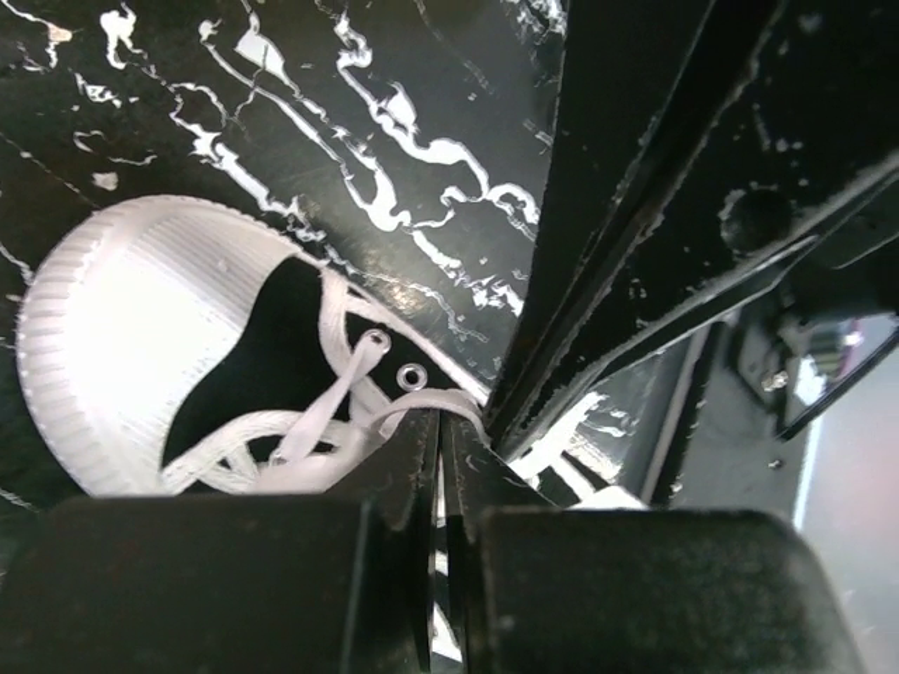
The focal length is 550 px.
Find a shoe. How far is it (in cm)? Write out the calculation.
Position in the image: (191, 351)
Opposite edges: (17, 348), (425, 340)
Apparent size = sqrt((425 - 17)**2 + (348 - 340)**2) = 408 px
Physical size ~ 10.8 cm
Distance = focal length * physical size / apparent size = 550 * 10.8 / 408 = 14.6 cm
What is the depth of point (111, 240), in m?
0.14
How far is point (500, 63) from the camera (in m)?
0.28
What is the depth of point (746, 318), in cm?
36.4
